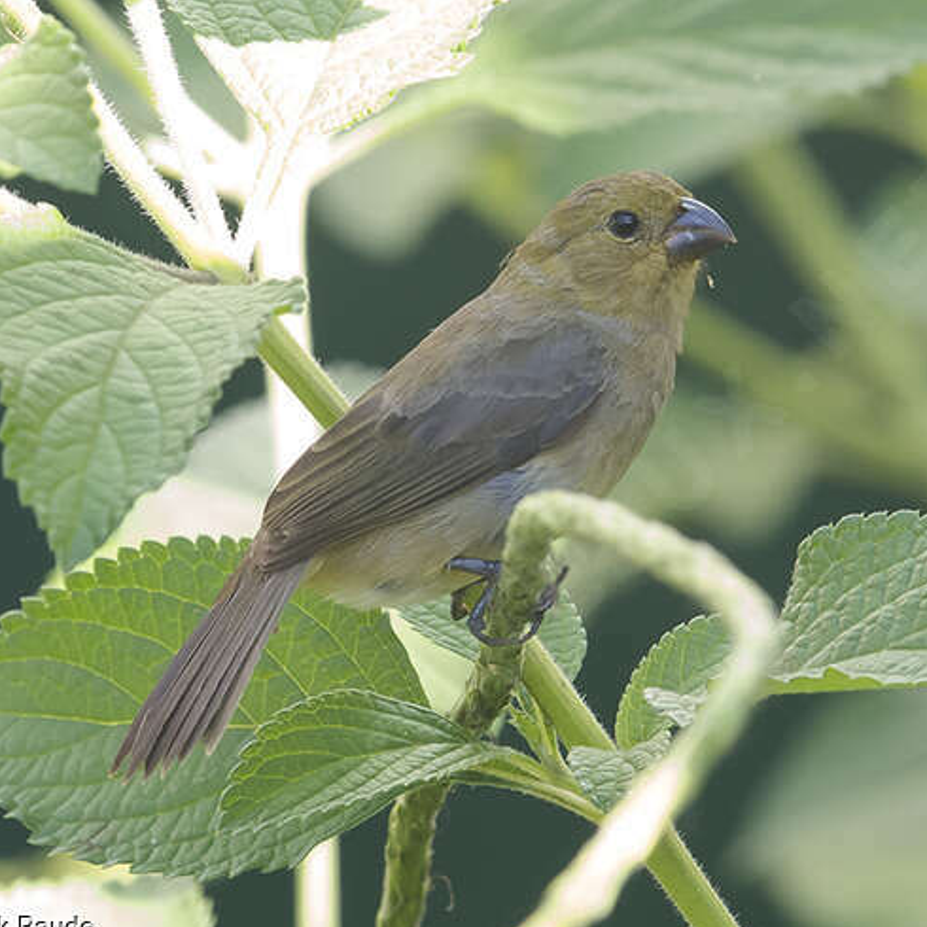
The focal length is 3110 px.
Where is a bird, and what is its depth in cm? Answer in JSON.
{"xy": [456, 443], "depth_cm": 44.7}
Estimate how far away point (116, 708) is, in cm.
34.9
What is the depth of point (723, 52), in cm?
41.7
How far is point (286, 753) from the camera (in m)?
0.327
